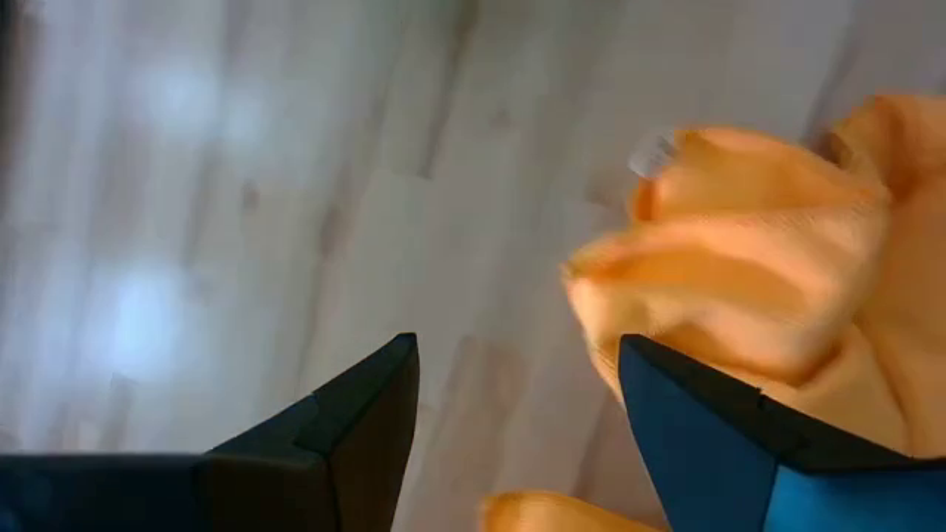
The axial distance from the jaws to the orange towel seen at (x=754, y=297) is 8 cm.
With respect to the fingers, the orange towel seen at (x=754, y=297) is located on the right.
